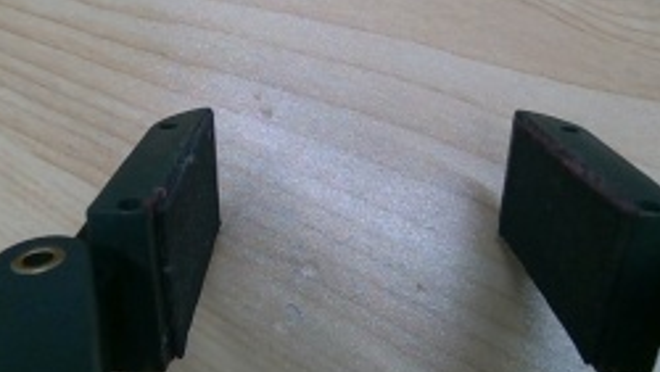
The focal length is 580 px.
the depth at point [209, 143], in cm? 9.1 cm
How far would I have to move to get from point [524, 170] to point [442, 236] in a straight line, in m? 0.026 m
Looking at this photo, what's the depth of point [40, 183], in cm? 11.5 cm
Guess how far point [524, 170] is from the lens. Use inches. 3.6 in
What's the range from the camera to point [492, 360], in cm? 10.3 cm
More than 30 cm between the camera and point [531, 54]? no
